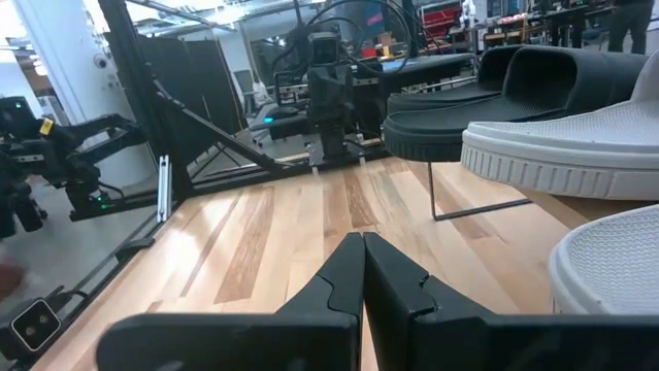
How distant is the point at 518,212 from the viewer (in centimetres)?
43.7

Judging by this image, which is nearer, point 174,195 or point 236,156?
point 174,195

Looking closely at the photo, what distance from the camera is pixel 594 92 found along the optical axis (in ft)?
0.703

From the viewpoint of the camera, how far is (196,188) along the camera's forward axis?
2.559ft

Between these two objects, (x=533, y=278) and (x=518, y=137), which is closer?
(x=518, y=137)

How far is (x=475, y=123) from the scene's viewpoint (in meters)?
0.190

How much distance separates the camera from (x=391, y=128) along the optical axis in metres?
0.261

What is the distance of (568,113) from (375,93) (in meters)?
0.945

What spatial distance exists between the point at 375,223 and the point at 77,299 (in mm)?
421

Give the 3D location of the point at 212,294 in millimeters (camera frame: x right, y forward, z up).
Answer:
(-144, 411, -134)

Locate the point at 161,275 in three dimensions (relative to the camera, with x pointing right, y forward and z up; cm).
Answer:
(-24.0, 47.5, -12.9)

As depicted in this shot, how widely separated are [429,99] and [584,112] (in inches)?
5.09

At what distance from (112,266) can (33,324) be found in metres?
0.171

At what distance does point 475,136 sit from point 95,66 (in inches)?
179.90

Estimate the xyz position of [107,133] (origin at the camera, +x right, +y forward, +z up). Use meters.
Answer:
(-0.524, 0.784, 0.123)

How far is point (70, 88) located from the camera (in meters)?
3.421

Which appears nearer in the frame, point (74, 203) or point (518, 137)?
point (518, 137)

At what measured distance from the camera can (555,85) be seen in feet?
0.901

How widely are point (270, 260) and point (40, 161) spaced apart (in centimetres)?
62.9

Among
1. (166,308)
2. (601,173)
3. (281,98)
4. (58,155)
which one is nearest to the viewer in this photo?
(601,173)

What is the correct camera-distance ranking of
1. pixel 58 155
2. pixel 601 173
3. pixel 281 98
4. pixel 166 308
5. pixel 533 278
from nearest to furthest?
pixel 601 173 < pixel 533 278 < pixel 166 308 < pixel 281 98 < pixel 58 155

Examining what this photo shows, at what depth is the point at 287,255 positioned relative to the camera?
45.9cm

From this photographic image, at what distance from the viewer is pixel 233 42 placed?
4.885 meters
